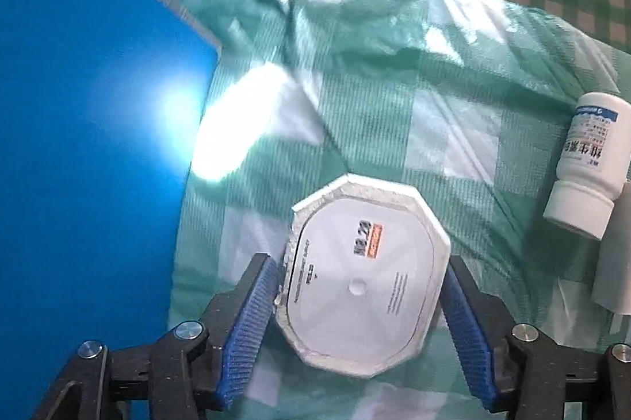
Set the gripper width for the octagonal container seen at (367,280): how wide is it? Measure in millimetres.
52 millimetres.

Work out how far the octagonal container seen at (367,280) is from the camera's viewpoint. Measure in millimetres.
109 millimetres.

what is distance of the white bottle seen at (591,165) to the camera
Measure in millimetres.
100 millimetres.

